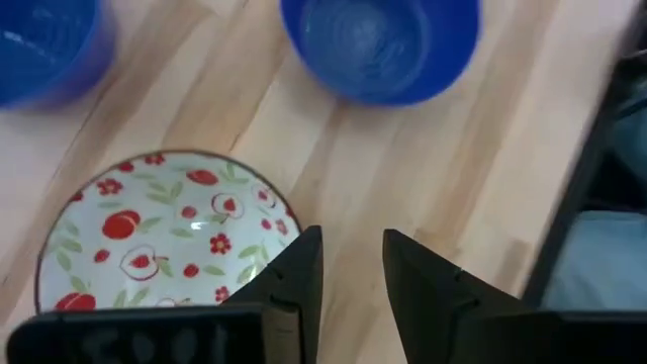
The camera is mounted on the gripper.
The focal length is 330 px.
sideways offset the blue bowl seen at column 385, row 50 vs gripper
Tell me briefly. Answer: 3.1 centimeters to the right, roughly.
Tell me whether the hand should shift up or down, as the wrist camera sees it, to point at the blue bowl seen at column 385, row 50. Tell me briefly. Answer: Needs to go up.
How much more must the gripper move forward for its fingers to be level with the blue bowl seen at column 385, row 50? Tell me briefly. Answer: About 15.3 centimeters.
